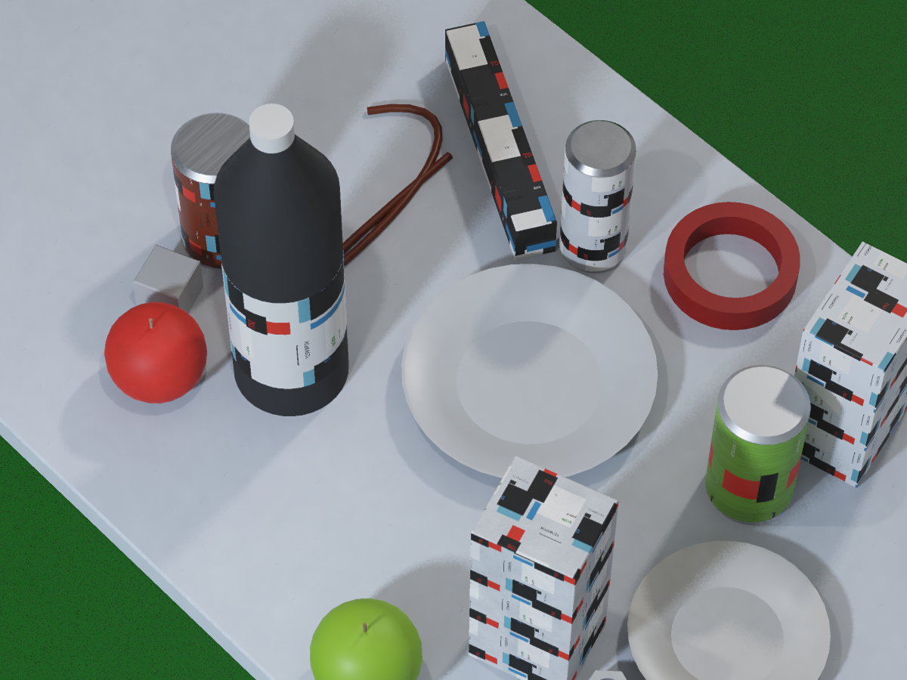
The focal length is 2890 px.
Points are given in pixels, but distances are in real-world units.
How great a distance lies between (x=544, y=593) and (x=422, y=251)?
1.356 feet

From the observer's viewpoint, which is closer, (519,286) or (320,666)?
(320,666)

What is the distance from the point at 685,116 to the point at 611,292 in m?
1.244

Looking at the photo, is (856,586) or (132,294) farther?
(132,294)

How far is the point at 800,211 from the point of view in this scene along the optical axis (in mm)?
3356

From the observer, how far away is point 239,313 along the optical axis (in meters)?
2.085

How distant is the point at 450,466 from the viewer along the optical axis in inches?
84.92

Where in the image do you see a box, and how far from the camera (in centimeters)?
[540, 573], 191.7 centimeters

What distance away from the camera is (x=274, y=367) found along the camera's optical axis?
212.3cm

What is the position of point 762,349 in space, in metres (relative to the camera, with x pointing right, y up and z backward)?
(0.237, -0.007, -2.214)

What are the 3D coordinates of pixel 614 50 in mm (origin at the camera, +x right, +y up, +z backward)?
(195, 350, -3483)

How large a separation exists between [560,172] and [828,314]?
0.344m

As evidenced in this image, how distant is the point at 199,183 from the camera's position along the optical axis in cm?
215.5

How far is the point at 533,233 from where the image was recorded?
2.233m

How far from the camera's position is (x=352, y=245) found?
2.262 meters

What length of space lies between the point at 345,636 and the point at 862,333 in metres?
0.419

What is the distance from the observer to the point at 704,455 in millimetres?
2163

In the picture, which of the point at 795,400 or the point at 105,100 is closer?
the point at 795,400
